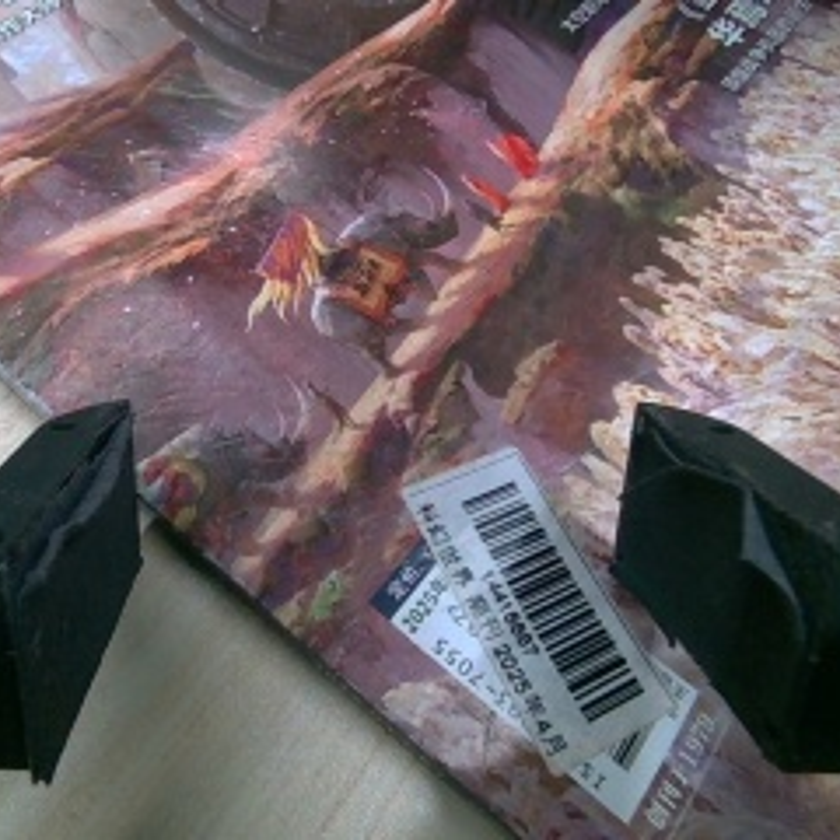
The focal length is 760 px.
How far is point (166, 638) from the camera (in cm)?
10.0
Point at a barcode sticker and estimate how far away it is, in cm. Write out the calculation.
Pixel: (572, 670)
Edge pixels: (458, 471), (614, 744)
Span in the image = √((614 - 458)² + (744 - 471)²) = 314 px
Real span ≈ 4.1 cm
Depth = focal length · real span / span in the image = 760 · 4.1 / 314 = 9.9 cm
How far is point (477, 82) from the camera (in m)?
0.15
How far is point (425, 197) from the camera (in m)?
0.13
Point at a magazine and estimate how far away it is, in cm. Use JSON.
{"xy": [383, 232], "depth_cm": 12.9}
